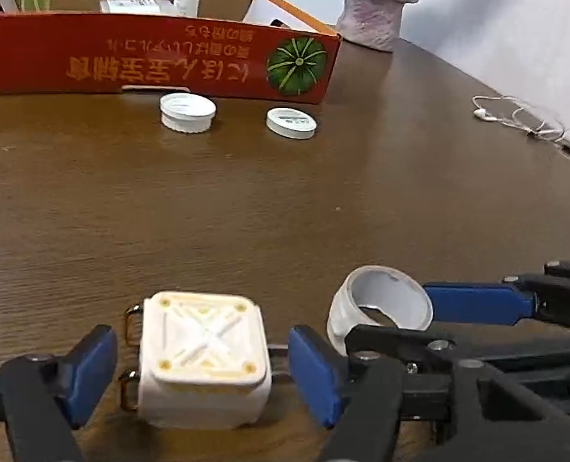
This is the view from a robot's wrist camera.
**Assess if pixel (169, 443) is at a larger distance from the camera than the orange cardboard box at (143, 63).
[a] Yes [b] No**
b

**What's the camera's distance to pixel (133, 409)?
[a] 15.8 cm [b] 4.3 cm [c] 30.2 cm [d] 8.2 cm**
a

**Is the separation between pixel (13, 233) and the camera under 50 cm?
[a] No [b] Yes**
b

**Give the depth of pixel (530, 227) relative to the camera.
[a] 119.0 cm [b] 20.2 cm [c] 65.9 cm [d] 36.5 cm**
d

**If I drew a straight line from pixel (390, 439) to the orange cardboard box at (143, 63), how long would it be?
[a] 35.9 cm [b] 89.0 cm [c] 56.5 cm**
a

**From where this photo was taken, how far away is pixel (241, 120)?
[a] 4.6 cm [b] 9.3 cm [c] 37.9 cm [d] 18.8 cm**
c

**Please report the distance between the lens and pixel (390, 439).
[a] 15.2 cm [b] 1.6 cm [c] 3.3 cm [d] 7.1 cm**
d

